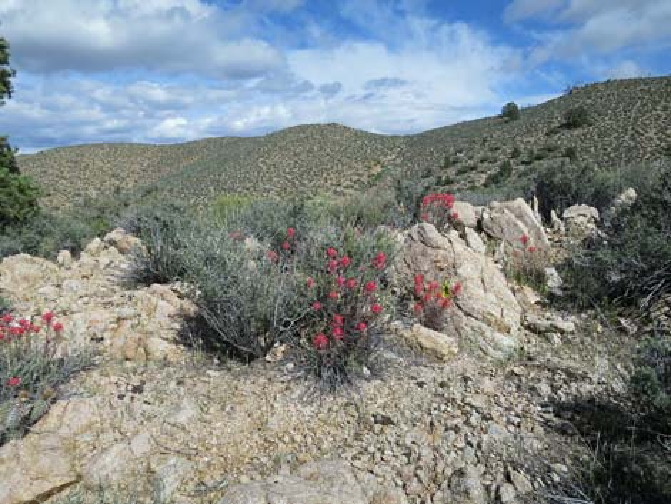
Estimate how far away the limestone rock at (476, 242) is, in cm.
525.0
